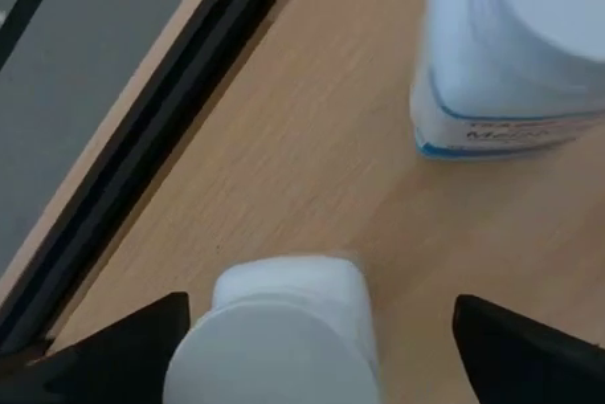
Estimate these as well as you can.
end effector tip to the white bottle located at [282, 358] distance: 4.1 centimetres
